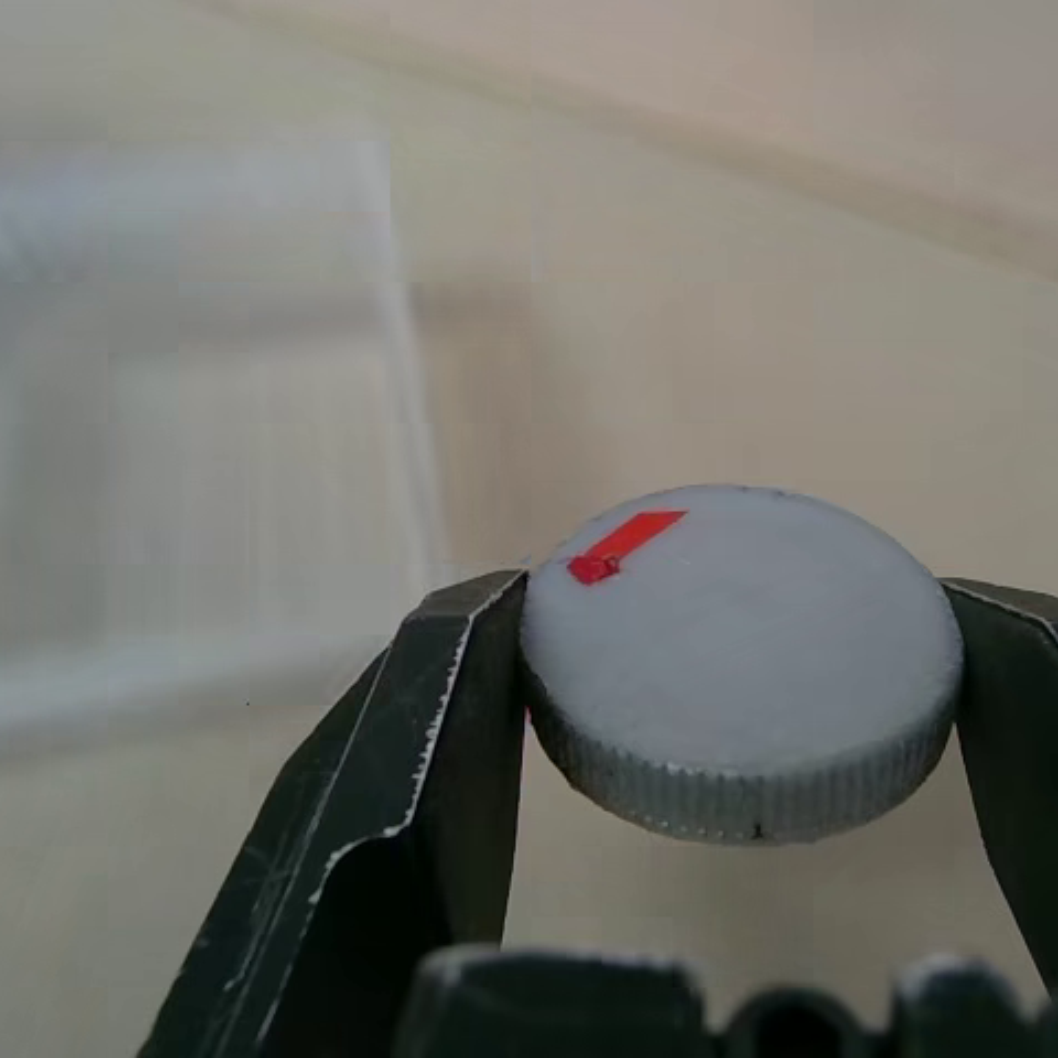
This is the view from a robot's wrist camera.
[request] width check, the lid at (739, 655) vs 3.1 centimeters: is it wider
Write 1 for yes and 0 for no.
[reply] 1
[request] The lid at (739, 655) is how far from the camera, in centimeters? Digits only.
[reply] 8.7
